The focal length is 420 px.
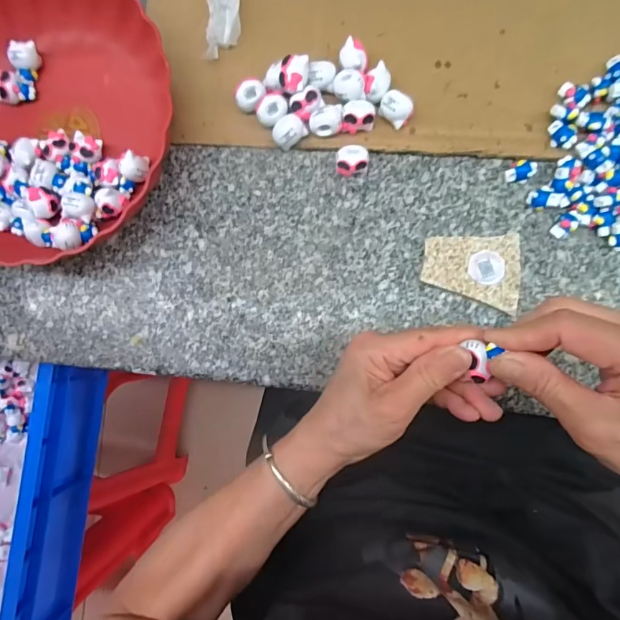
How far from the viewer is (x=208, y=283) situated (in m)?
0.36

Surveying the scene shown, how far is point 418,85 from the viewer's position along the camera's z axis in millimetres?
359

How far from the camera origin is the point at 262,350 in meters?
0.35

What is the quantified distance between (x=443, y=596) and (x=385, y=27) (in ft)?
1.39

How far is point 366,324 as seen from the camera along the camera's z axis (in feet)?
1.14

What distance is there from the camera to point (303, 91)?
338mm

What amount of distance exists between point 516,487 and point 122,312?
1.291 ft

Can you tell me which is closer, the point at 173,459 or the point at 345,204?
the point at 345,204

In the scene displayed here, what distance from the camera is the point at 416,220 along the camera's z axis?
13.96 inches

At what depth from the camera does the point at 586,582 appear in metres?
0.38

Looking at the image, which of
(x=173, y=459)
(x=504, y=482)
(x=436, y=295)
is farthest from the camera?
(x=173, y=459)

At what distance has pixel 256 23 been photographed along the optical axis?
37.4 centimetres

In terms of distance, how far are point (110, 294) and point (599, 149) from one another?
0.40 meters

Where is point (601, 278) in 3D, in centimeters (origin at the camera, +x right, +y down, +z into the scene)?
(22.0, -2.3, 34.2)

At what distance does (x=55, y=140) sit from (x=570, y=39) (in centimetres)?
42.5

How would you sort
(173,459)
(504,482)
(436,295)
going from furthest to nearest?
(173,459) > (504,482) > (436,295)

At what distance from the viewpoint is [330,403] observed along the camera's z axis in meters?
0.27

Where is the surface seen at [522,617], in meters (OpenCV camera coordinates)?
(0.137, 0.201, 0.278)

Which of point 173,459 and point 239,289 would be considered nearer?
point 239,289

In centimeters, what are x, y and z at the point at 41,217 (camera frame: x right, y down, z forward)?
(-22.9, -7.8, 34.3)

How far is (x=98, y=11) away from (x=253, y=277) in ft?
0.86

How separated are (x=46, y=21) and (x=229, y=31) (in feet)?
0.56
